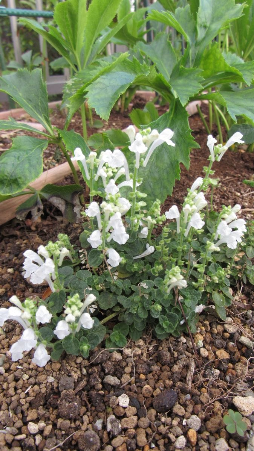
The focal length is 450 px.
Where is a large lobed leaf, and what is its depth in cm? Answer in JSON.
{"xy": [167, 155], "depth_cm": 30.9}
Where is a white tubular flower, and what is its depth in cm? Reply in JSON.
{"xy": [39, 268], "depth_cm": 23.5}
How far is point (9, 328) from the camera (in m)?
0.276
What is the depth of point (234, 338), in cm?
27.3
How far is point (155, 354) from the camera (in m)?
0.261
